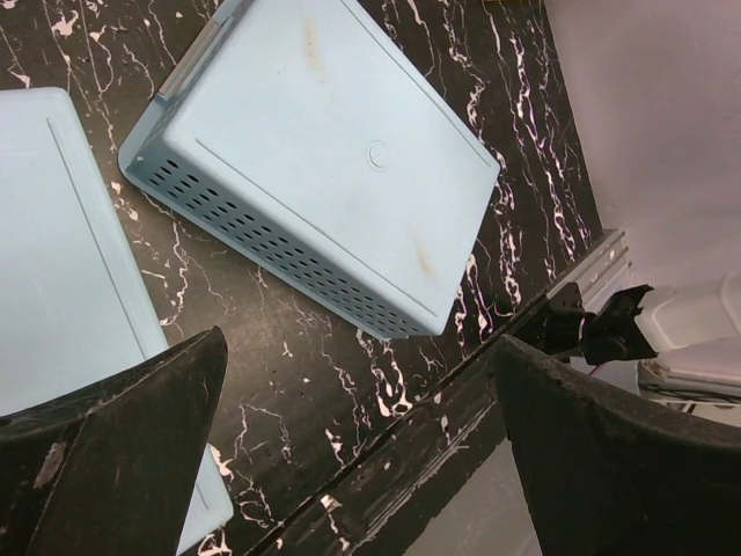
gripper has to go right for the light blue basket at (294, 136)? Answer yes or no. no
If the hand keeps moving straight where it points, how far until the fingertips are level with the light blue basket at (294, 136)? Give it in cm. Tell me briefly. Approx. 19.4cm.
